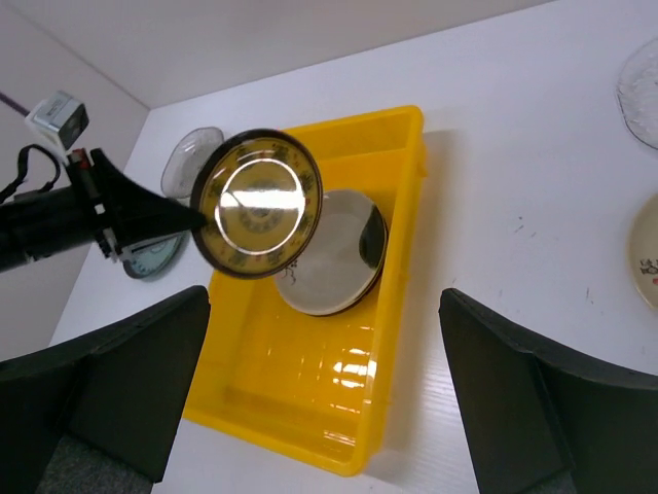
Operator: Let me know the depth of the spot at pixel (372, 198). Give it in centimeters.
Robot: Somewhere near 49.5 cm.
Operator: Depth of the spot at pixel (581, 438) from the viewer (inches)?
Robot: Close to 2.4 in.
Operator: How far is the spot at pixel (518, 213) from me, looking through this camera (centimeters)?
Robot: Somewhere near 39.9 cm.
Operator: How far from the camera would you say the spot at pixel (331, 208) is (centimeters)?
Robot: The camera is 48.3 cm from the spot at pixel (331, 208).
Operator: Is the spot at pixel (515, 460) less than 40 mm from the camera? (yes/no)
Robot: no
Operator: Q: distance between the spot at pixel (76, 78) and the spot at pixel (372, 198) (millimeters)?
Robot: approx 691 mm
